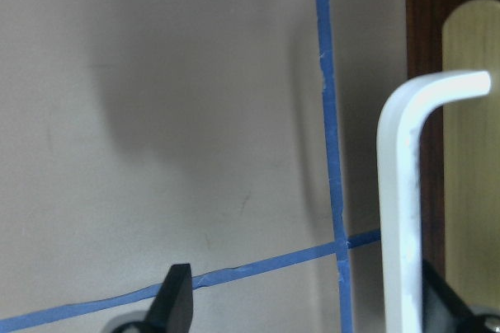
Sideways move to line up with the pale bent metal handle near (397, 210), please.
Lining my fingers up with the pale bent metal handle near (397, 210) takes a sideways move of 1.4 in right.
